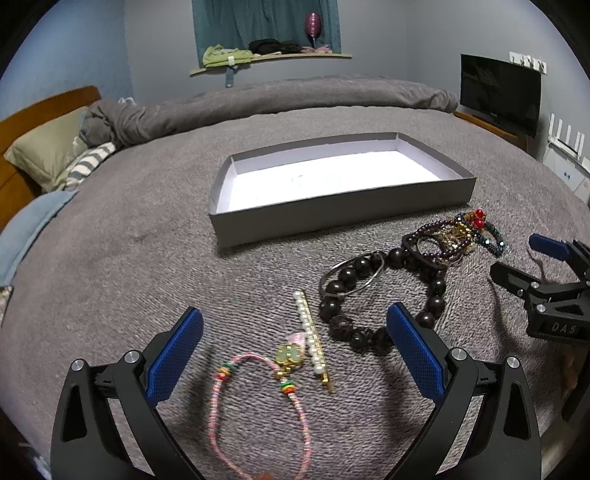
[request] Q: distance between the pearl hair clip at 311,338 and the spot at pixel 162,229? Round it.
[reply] ~23 cm
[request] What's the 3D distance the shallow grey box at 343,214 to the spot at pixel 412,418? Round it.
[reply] ~17 cm
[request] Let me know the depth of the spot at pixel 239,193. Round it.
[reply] ~29 cm
